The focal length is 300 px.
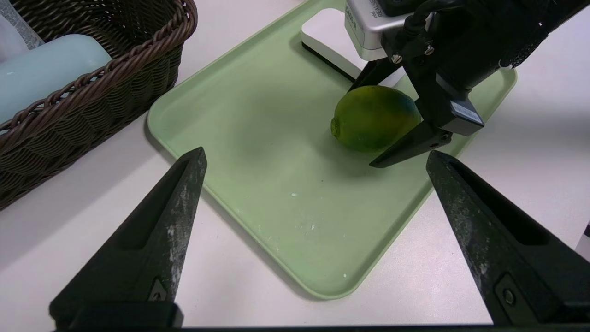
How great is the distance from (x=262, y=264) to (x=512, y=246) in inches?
8.54

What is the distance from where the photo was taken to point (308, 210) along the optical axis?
284 mm

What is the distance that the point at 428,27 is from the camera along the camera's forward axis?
0.688ft

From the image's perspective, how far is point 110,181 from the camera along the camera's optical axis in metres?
0.284

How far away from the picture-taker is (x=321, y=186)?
29.5 centimetres

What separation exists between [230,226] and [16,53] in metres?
0.229

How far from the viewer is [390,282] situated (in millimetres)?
264

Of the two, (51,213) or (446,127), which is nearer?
(446,127)

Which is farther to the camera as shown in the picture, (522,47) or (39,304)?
(39,304)

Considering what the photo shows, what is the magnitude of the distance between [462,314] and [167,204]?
27.8 cm

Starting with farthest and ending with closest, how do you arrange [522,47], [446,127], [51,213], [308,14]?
[308,14] > [51,213] > [446,127] > [522,47]

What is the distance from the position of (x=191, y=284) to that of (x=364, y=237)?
15.9cm

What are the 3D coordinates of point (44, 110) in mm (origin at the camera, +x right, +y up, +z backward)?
(-167, 38, -196)

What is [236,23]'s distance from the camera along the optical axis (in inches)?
14.99

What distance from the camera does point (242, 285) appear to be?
0.255 metres

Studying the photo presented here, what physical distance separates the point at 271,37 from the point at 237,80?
8.0 cm

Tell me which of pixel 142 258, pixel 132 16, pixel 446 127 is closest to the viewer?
pixel 142 258

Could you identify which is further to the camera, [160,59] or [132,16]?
[132,16]

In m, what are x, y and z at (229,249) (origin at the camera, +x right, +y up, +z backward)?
(-0.058, -0.073, -0.266)

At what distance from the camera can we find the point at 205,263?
26.0 centimetres

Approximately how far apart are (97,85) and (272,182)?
16.2 centimetres

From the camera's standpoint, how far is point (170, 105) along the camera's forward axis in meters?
0.318

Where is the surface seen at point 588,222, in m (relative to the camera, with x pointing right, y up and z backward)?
(0.301, -0.056, -0.302)
